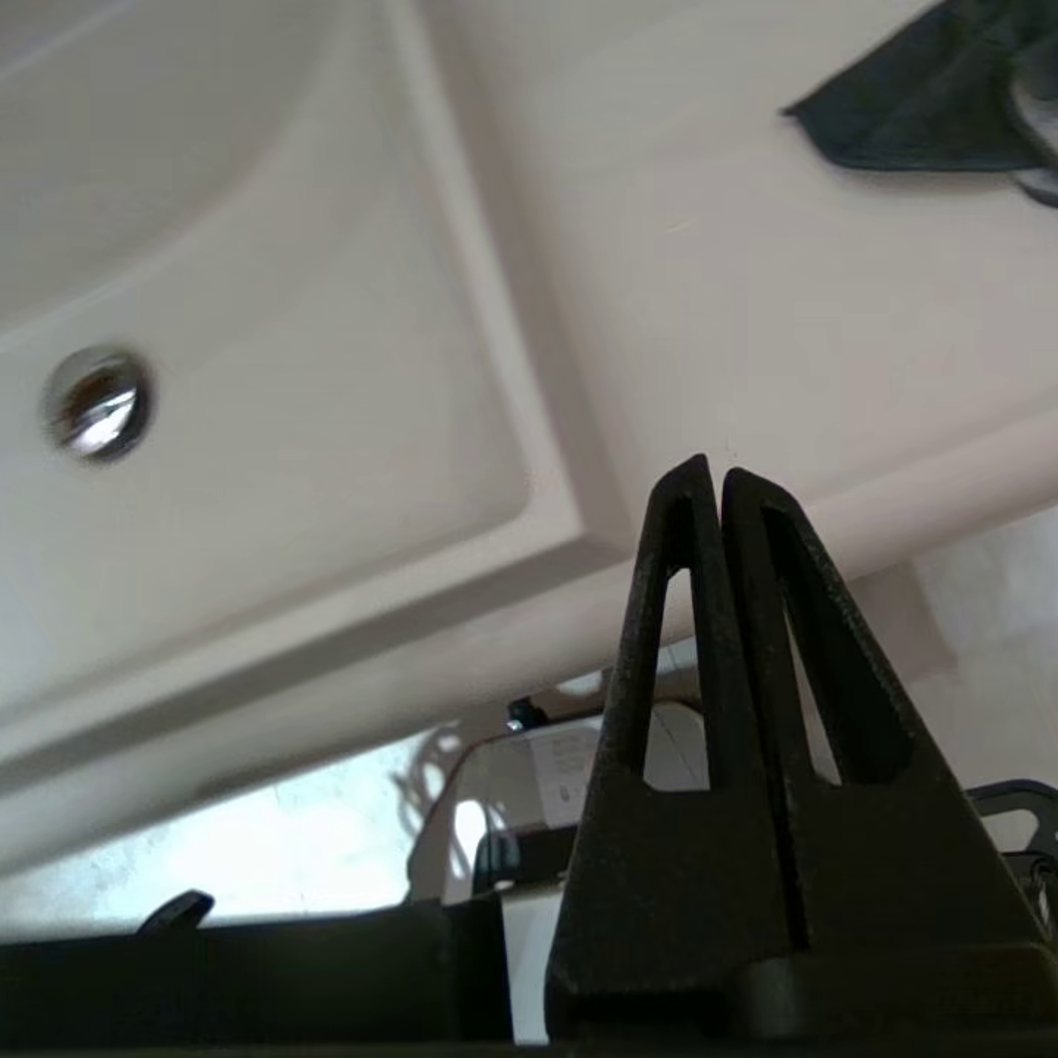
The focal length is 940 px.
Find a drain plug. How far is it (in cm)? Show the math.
Pixel: (96, 401)
Opposite edges: (80, 457), (117, 345)
Size in the image = √((117 - 80)² + (457 - 345)²) = 118 px
Actual size ≈ 7.0 cm
Distance from the camera = focal length · actual size / size in the image = 940 · 7.0 / 118 = 55.8 cm
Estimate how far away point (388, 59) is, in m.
0.414
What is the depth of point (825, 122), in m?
0.393
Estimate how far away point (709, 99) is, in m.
0.413
